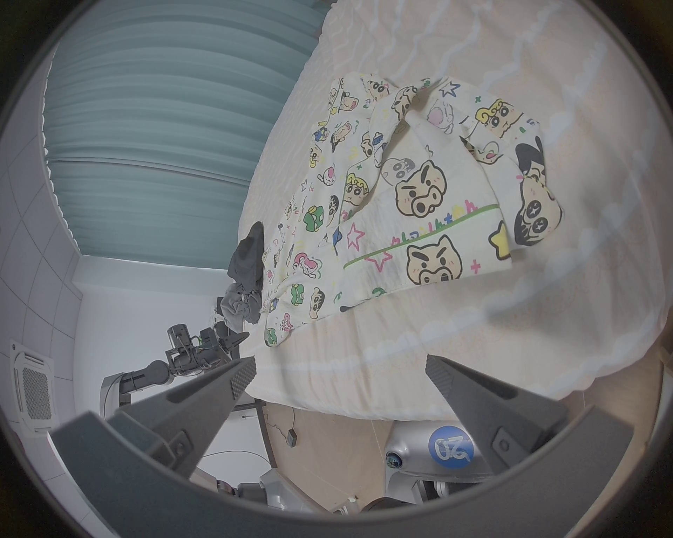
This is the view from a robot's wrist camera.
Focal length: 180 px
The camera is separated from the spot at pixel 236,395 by 69 millimeters.
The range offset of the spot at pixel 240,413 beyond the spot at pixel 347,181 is 1715 millimeters.
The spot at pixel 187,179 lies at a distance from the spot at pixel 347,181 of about 1923 millimeters.
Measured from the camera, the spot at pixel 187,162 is 1173 millimeters away.
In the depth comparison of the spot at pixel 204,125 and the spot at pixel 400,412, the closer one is the spot at pixel 400,412.
